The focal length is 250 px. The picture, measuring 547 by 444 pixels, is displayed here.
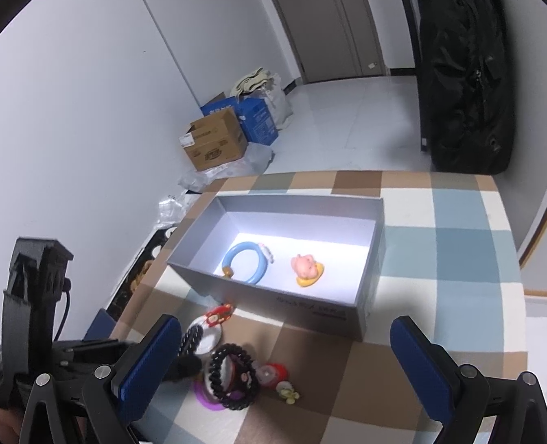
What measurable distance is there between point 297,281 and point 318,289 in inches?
0.81

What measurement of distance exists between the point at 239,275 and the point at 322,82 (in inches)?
96.72

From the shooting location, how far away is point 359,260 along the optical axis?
22.3 cm

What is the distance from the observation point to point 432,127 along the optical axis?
0.40m

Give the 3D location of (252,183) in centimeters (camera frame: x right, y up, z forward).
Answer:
(-3.4, 6.1, 39.2)

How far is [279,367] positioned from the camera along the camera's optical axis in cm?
17.2

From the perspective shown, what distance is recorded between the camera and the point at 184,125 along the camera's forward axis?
122.8 cm

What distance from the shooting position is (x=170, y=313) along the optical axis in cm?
25.9

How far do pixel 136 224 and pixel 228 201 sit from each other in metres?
0.94

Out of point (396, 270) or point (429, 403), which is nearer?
point (429, 403)

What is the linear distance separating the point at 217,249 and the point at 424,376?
0.829ft

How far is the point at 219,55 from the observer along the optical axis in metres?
1.38

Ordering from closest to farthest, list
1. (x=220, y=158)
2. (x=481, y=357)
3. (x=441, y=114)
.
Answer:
(x=481, y=357) → (x=441, y=114) → (x=220, y=158)

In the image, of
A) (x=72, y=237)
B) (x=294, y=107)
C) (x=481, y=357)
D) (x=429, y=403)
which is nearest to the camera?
(x=429, y=403)

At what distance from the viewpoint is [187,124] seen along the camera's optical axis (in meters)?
1.24

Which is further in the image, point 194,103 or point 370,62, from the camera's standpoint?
point 370,62

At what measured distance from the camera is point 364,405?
132 mm

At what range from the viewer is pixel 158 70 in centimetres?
101.6

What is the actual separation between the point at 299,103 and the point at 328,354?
2.02 meters

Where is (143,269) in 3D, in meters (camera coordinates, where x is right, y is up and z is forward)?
(-0.535, -0.183, 0.913)

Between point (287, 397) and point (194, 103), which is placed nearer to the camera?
point (287, 397)

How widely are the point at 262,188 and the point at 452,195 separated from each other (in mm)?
260

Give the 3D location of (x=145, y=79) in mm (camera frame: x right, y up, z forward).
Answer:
(-625, 709, 966)
